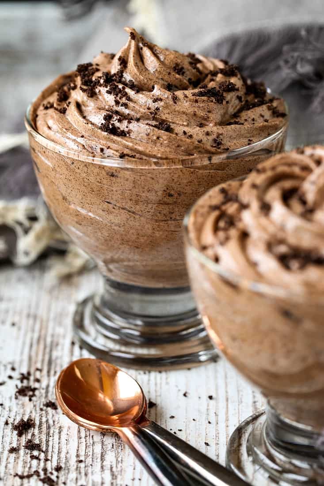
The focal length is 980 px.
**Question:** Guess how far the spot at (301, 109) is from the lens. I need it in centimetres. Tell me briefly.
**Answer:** Looks like 42.0 cm.

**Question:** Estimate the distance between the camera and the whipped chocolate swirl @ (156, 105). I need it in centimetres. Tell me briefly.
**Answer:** Around 32.3 cm.

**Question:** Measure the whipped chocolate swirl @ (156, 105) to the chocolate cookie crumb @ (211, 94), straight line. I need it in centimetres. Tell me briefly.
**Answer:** About 2.0 cm, straight-line.

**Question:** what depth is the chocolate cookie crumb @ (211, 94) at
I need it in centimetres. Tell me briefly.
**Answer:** 32.9 cm from the camera.

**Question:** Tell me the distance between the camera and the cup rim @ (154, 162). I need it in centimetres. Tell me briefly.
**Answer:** Roughly 31.1 cm.

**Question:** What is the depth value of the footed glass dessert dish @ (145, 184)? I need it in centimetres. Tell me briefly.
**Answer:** Roughly 31.6 cm.

